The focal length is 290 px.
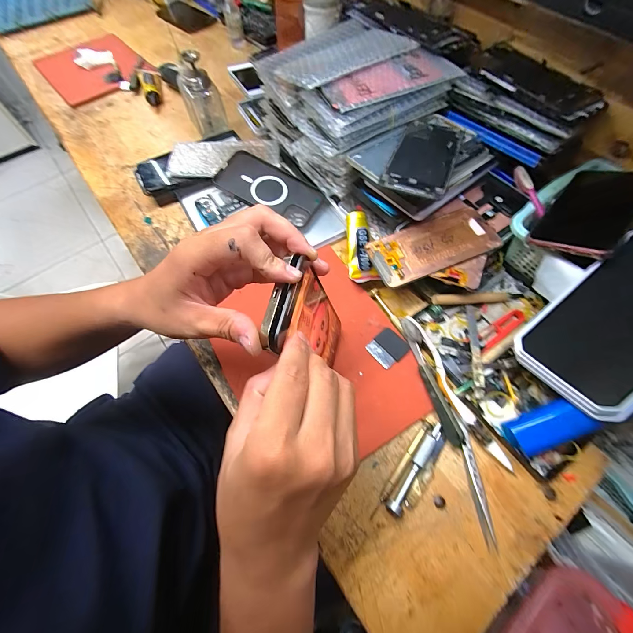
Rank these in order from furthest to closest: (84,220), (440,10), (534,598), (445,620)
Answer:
(84,220), (440,10), (534,598), (445,620)

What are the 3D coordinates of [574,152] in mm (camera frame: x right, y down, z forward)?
(340, -217, 384)

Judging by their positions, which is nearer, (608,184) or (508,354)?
(508,354)

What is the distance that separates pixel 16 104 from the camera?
5.008ft

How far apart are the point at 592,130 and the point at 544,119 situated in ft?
0.26

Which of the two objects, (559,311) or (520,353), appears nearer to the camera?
(520,353)

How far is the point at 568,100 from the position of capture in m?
0.33

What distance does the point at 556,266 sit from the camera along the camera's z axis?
319mm

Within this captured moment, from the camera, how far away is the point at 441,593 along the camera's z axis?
0.824 feet

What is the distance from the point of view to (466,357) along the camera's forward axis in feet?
1.09

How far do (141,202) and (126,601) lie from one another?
49.0 centimetres

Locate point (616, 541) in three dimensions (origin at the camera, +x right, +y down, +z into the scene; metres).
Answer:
(0.339, 0.254, 0.329)

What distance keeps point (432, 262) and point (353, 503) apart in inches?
10.90

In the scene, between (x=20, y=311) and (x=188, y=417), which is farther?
(x=188, y=417)

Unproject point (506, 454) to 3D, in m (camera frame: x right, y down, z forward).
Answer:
(0.192, 0.140, 0.294)

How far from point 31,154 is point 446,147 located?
2.05m

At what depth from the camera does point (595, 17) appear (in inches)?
10.23

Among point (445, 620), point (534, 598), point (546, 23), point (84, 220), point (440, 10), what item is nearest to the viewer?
point (445, 620)

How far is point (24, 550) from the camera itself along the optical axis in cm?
19.3

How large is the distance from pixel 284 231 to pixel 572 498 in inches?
14.38

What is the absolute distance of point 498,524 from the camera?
273 mm

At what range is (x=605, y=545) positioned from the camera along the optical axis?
32.7cm

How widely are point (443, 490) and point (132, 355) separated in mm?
1133
